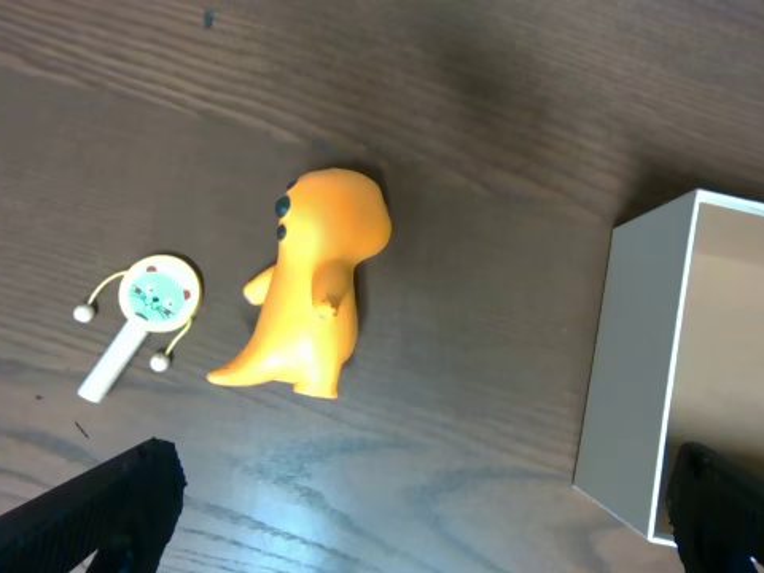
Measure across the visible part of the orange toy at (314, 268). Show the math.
Actual span ≈ 13.0 cm
Edges: (274, 380), (351, 170)
Span in the image = √((351 - 274)² + (380 - 170)²) = 224 px
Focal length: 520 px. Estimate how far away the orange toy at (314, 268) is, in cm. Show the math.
Depth = focal length × actual span / span in the image = 520 × 13.0 / 224 = 30.2 cm
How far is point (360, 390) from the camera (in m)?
0.348
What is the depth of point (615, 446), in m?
0.307
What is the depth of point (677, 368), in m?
0.368
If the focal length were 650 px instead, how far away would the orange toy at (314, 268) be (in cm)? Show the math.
Depth = focal length × actual span / span in the image = 650 × 13.0 / 224 = 37.7 cm
